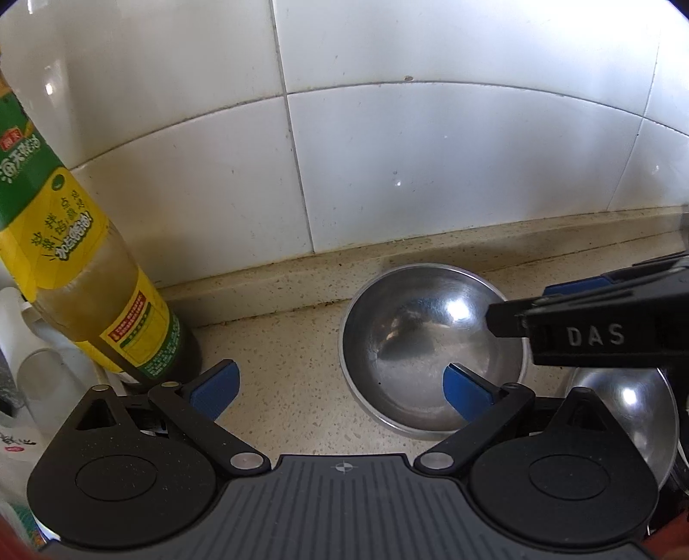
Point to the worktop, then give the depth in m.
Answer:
(293, 366), 0.236 m

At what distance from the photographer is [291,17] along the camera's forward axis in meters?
0.12

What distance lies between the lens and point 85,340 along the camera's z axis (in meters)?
0.14

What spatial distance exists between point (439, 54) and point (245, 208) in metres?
0.16

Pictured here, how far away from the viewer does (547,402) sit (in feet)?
0.27

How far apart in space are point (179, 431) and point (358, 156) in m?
0.18

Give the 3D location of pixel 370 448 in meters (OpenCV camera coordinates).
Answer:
(0.018, 0.104, 0.194)

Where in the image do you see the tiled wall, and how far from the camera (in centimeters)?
(431, 151), 19.3 centimeters

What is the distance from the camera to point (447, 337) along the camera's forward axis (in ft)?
0.68

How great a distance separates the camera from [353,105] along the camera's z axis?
6.35 inches

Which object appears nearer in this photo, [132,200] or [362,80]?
[362,80]

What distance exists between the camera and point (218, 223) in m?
0.21

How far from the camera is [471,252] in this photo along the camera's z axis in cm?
25.5

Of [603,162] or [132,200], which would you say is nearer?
[132,200]

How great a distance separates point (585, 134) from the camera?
7.40 inches

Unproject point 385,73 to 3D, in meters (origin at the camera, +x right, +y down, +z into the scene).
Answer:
(0.024, -0.120, 0.148)

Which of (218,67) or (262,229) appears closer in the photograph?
(218,67)

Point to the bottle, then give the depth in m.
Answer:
(86, 276), 0.122 m

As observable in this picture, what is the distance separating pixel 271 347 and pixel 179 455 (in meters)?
0.19

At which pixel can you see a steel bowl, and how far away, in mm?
(431, 345), 208 mm
